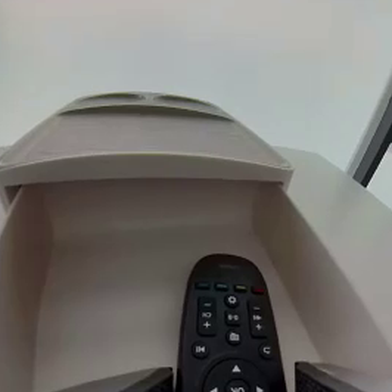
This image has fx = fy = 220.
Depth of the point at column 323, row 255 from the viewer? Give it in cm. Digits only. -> 11.8
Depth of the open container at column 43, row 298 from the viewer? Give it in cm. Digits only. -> 12.3
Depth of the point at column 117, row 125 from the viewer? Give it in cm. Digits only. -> 17.9
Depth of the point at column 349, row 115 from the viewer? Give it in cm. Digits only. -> 90.5
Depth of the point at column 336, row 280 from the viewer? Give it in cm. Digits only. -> 10.8
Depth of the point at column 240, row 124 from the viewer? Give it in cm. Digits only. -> 25.2
